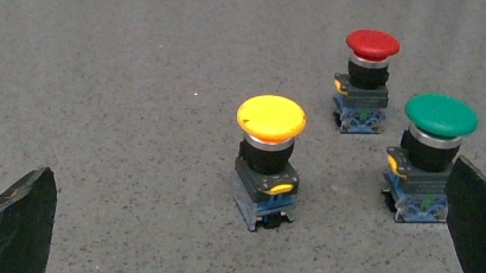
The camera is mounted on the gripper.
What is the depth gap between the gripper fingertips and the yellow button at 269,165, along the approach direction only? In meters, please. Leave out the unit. 0.128
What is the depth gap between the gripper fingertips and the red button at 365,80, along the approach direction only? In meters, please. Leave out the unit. 0.228
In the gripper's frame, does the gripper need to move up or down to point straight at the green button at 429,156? down
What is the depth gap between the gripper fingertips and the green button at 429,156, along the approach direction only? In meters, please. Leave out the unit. 0.134
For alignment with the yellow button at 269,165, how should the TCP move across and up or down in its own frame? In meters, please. 0.030 to the right and 0.105 down
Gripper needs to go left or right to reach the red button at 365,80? right
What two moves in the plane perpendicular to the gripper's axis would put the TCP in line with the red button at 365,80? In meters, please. 0.116 to the right and 0.108 down
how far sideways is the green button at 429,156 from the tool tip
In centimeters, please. 12.3 to the right
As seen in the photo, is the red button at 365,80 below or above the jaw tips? above
